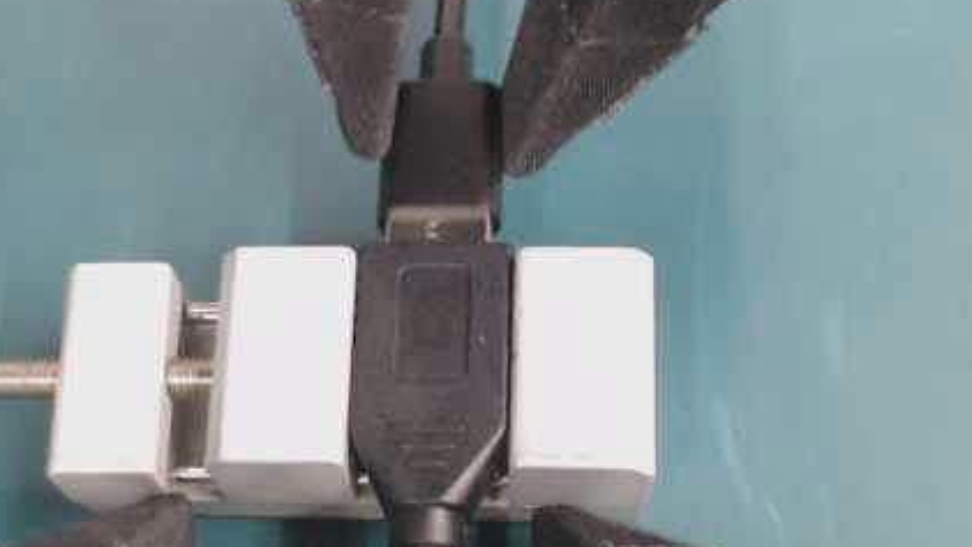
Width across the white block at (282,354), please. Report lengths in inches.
0.5 in

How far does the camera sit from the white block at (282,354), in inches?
6.0 in

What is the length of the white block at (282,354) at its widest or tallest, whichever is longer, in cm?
2.7 cm

